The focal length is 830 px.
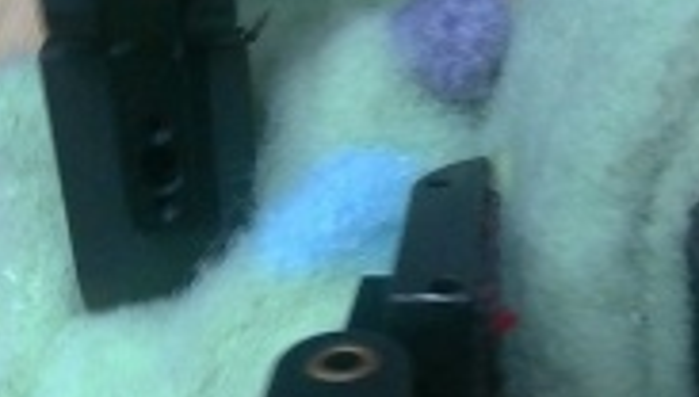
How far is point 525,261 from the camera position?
0.085 metres

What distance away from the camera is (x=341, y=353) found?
71mm

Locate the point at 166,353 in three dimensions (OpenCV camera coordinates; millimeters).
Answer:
(-21, 18, 102)

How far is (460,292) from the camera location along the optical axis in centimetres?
7.2

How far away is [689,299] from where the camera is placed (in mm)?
76

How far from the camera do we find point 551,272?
0.082 m

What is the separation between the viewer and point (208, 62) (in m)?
0.090

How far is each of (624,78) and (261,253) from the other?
0.048 meters

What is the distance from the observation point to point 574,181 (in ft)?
0.272

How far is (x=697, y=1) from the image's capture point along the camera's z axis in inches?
3.03

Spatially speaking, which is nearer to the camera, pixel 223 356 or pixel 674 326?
pixel 674 326

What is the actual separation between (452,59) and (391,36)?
1.3 centimetres

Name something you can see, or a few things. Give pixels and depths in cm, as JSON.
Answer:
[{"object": "sock", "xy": [601, 131], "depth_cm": 8.2}]

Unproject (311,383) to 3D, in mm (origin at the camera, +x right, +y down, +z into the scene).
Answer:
(-3, 15, 67)

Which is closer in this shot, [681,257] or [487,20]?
[681,257]

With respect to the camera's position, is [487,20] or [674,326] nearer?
[674,326]
